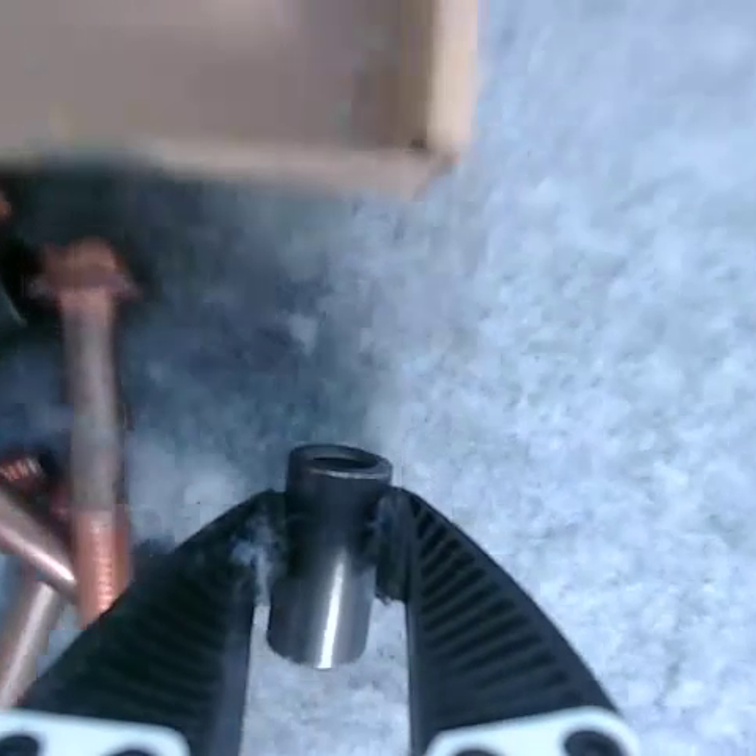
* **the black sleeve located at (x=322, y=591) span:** 4 centimetres
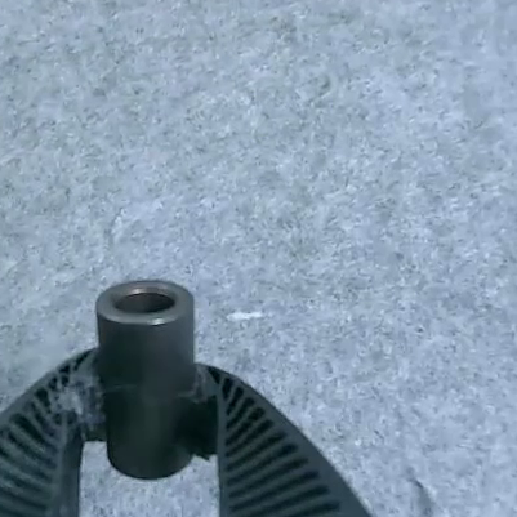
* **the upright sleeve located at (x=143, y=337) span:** 4 centimetres
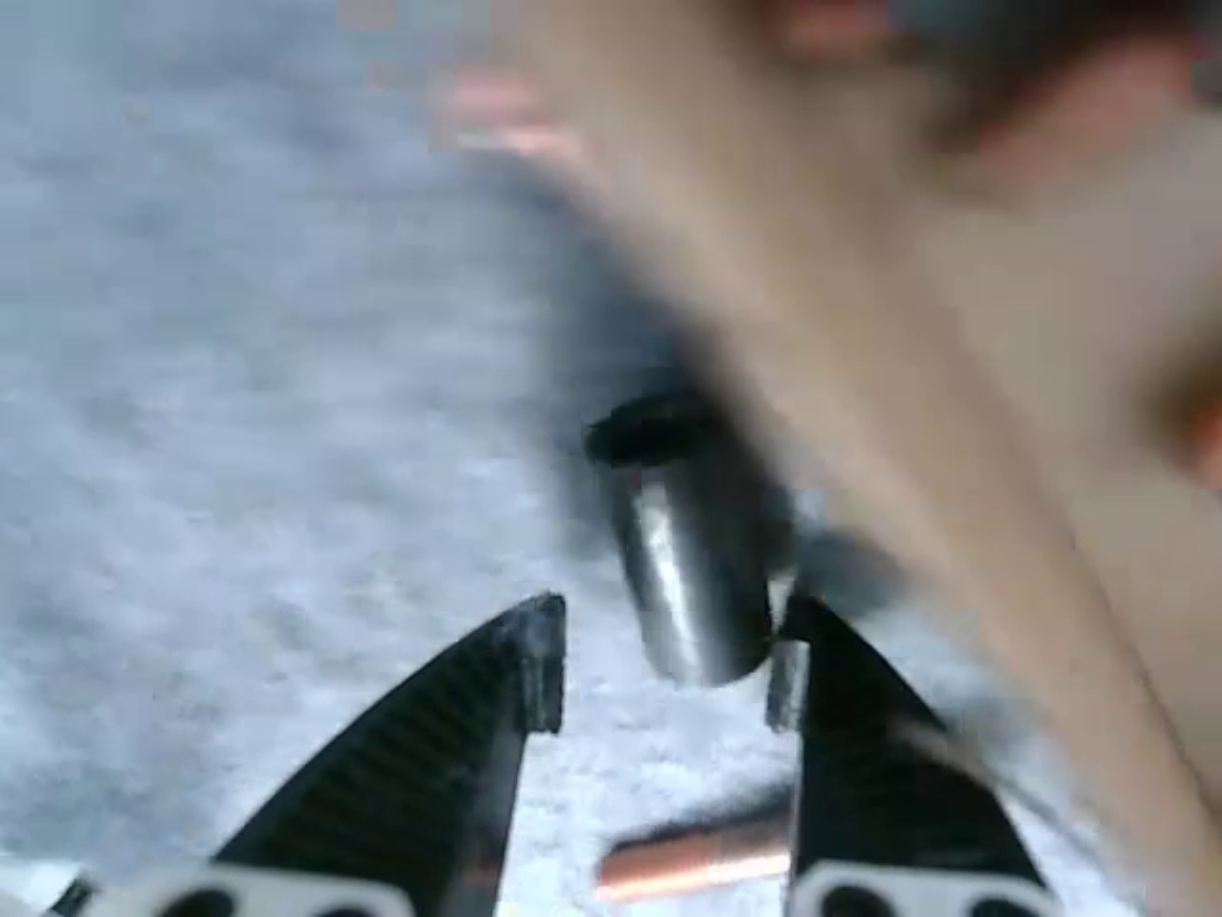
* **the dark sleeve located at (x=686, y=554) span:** 4 centimetres
